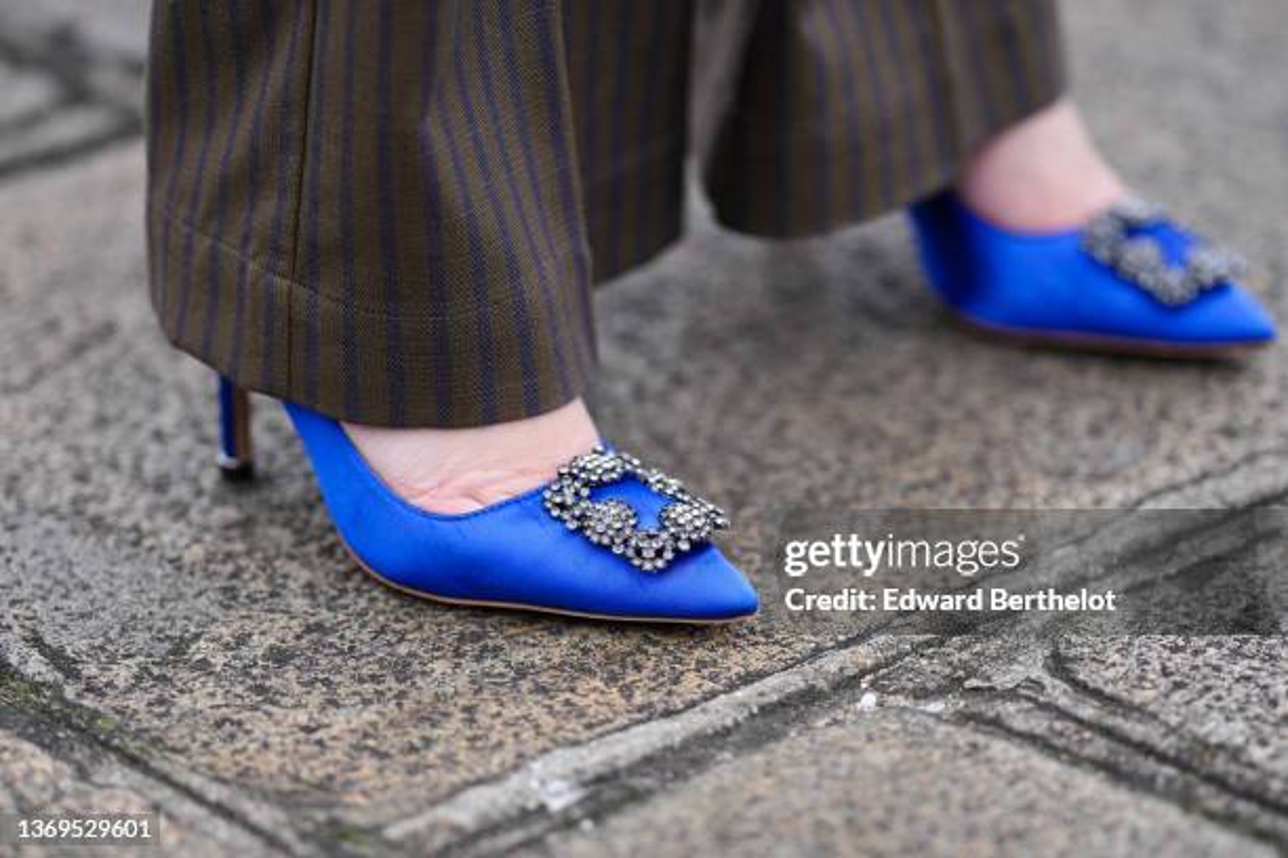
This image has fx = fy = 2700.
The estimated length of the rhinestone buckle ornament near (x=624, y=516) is 61 mm.
